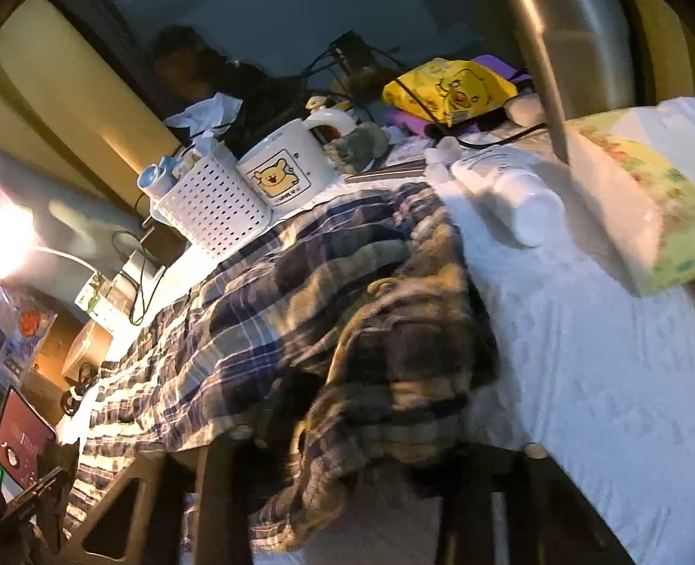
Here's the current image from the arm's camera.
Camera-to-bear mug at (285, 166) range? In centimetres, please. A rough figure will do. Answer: 29 cm
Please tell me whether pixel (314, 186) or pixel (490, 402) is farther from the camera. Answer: pixel (314, 186)
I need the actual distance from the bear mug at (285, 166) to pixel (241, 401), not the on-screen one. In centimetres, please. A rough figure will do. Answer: 25 cm
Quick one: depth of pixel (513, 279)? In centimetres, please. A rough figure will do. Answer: 13 cm
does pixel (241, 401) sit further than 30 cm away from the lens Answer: no
